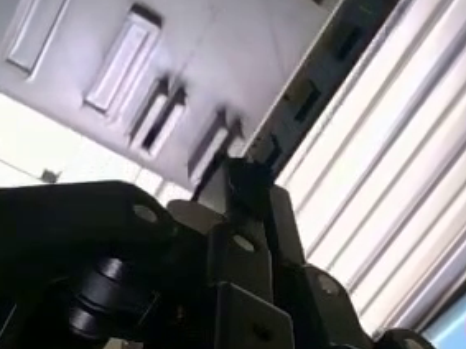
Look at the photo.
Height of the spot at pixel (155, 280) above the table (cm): 26
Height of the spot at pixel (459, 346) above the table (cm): 3
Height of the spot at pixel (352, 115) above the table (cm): 0
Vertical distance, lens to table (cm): 35
